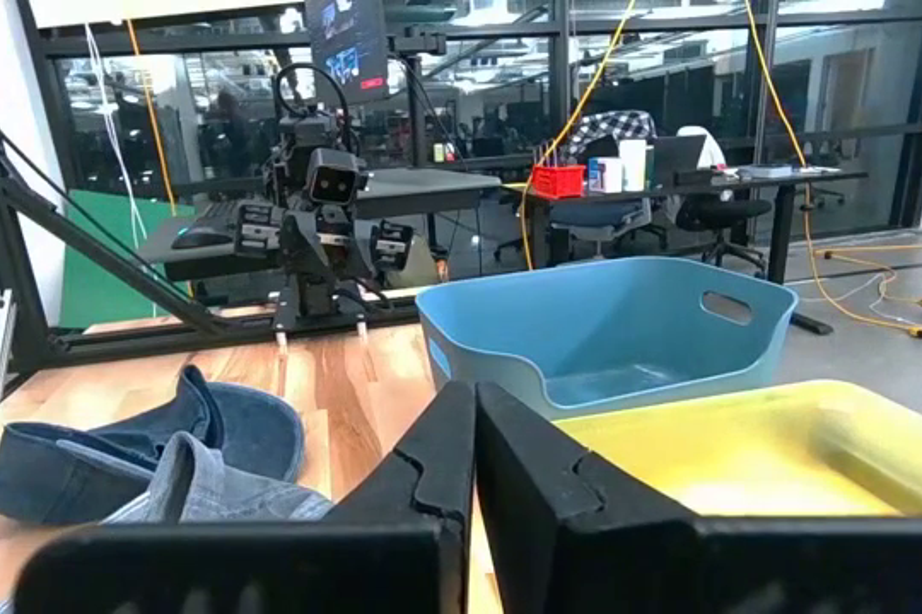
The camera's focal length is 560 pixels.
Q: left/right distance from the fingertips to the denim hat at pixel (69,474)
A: Left: 10.2in.
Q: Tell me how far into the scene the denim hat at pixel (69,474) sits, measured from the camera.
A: 15.1in.
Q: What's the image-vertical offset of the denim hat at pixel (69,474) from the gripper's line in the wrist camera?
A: Down: 7.4in.
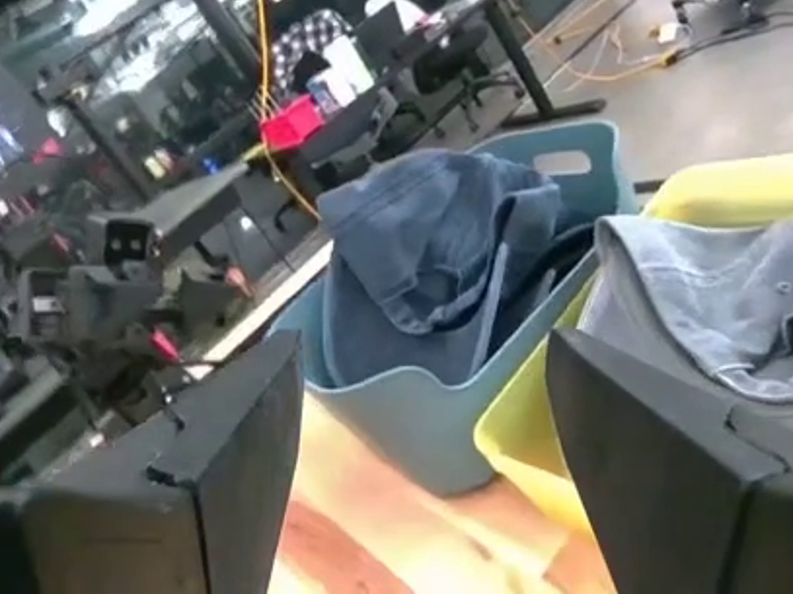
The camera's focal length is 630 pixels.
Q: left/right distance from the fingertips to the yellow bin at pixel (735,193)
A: Right: 9.0in.
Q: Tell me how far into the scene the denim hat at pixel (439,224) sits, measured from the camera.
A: 18.8in.
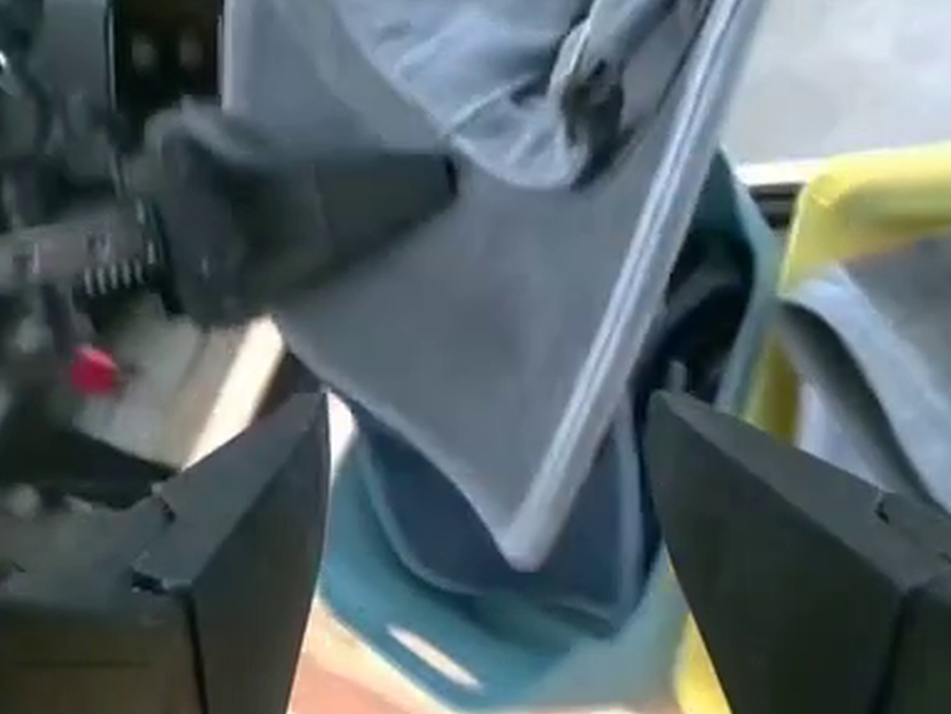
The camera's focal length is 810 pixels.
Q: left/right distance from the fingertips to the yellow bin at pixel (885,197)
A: Right: 8.0in.
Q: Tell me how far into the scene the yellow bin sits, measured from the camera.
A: 14.7in.
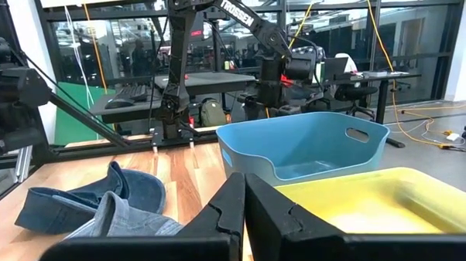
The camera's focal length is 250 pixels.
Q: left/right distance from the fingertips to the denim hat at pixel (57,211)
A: Left: 10.4in.
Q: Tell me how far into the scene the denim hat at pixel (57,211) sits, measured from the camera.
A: 15.1in.
